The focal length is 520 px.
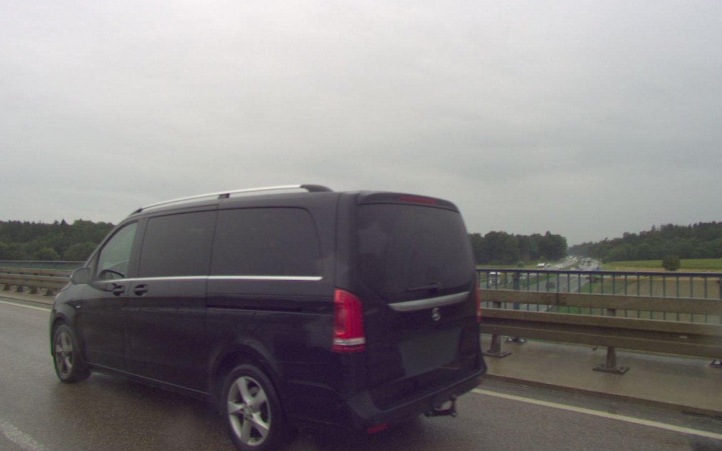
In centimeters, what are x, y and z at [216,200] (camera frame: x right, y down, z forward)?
(-114, -19, 405)

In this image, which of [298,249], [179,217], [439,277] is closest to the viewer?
[439,277]

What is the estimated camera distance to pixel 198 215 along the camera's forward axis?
4257mm

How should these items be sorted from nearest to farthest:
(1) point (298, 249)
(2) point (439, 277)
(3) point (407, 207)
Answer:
1. (2) point (439, 277)
2. (3) point (407, 207)
3. (1) point (298, 249)

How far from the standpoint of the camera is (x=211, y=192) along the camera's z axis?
4.23 meters

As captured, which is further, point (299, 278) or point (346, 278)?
point (299, 278)

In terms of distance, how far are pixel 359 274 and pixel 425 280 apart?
16.7 inches

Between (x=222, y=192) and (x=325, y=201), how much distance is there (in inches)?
61.5

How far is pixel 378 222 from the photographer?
306cm

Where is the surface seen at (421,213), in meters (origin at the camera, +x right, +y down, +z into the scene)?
(0.32, -0.06, 2.80)

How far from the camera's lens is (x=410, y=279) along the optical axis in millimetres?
2772

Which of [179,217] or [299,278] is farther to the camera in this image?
[179,217]

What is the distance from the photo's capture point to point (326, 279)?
3132mm

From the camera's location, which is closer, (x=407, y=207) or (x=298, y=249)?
(x=407, y=207)

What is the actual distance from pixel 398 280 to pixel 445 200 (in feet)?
1.56

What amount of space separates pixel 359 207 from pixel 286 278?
0.76 m

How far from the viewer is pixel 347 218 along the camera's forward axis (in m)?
3.06

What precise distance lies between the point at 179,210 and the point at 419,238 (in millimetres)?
2422

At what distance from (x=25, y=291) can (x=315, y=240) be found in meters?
17.0

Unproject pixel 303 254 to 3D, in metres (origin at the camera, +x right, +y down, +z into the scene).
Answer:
(-0.36, 0.17, 3.24)

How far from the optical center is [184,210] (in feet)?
14.3

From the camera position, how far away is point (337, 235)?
3055 mm

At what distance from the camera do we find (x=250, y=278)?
3.51 m
